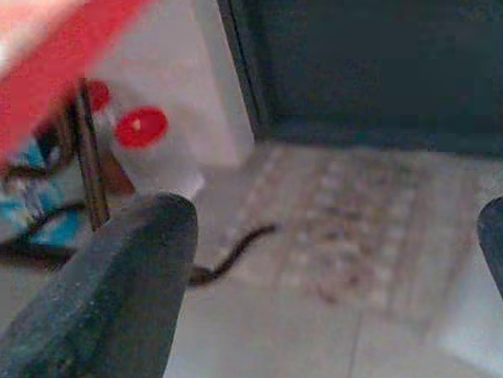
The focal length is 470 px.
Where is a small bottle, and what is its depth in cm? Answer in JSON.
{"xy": [153, 154], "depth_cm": 90.2}
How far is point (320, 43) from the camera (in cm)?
90.7
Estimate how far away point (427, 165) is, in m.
0.989
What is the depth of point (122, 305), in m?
0.064
